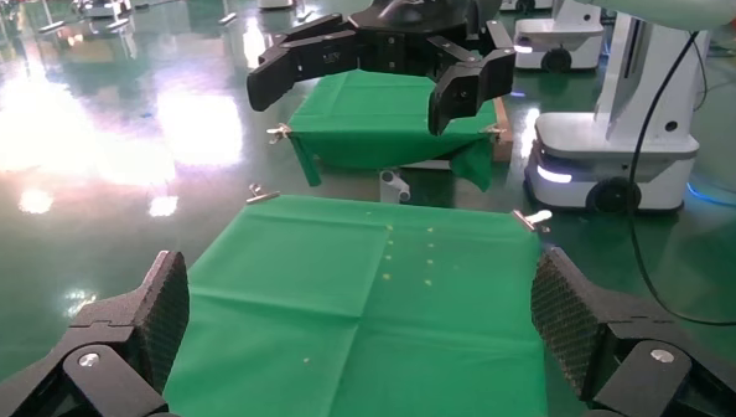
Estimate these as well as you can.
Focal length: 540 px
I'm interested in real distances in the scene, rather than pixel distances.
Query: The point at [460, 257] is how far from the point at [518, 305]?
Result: 15.0 cm
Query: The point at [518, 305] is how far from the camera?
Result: 88.3 cm
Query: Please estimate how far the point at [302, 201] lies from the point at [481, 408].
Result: 58.6 cm
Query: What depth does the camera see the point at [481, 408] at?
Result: 69.3 cm
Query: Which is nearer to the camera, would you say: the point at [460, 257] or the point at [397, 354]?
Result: the point at [397, 354]
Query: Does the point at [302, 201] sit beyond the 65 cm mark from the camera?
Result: yes
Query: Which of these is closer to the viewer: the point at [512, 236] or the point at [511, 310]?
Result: the point at [511, 310]
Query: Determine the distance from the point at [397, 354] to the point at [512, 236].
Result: 40.9 cm
